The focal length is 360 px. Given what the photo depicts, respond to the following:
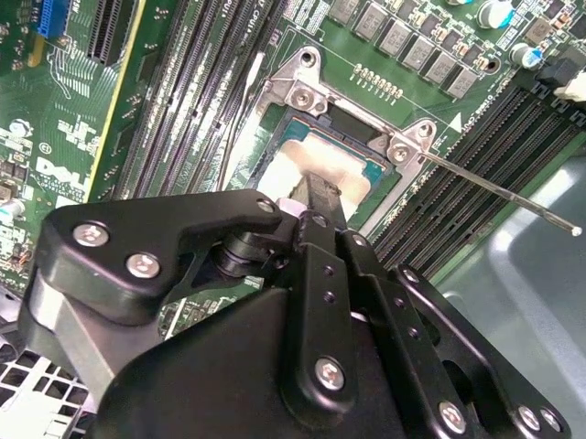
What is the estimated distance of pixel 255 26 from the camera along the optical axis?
131 millimetres

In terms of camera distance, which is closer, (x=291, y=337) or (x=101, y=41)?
(x=291, y=337)

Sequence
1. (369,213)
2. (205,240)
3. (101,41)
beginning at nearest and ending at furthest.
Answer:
(205,240)
(101,41)
(369,213)

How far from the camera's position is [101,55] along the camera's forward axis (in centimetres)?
12.8

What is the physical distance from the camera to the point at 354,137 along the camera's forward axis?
15.2cm

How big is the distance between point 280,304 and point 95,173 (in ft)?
0.294

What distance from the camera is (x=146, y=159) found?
0.521 ft

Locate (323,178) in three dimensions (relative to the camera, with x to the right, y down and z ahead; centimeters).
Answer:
(1.4, -1.7, 15.7)

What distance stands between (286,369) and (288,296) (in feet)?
0.073

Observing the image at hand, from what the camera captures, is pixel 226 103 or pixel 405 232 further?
pixel 405 232

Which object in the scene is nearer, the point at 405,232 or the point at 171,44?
the point at 171,44

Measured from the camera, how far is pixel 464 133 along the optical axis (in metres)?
0.152

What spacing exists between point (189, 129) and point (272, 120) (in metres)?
0.035

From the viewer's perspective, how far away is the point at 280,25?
0.131 m

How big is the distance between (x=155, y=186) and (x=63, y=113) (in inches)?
1.84

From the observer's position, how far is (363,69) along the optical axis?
0.455 ft

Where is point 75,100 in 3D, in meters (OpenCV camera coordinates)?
(-0.089, -0.048, 0.148)

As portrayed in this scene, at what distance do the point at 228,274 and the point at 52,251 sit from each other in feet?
0.170

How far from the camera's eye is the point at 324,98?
141 millimetres

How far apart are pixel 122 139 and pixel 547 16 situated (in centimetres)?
16.2

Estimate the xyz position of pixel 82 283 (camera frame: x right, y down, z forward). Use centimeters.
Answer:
(-3.7, 1.2, 6.3)

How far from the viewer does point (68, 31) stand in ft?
0.439

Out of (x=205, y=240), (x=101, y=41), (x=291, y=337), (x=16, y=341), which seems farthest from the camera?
(x=16, y=341)
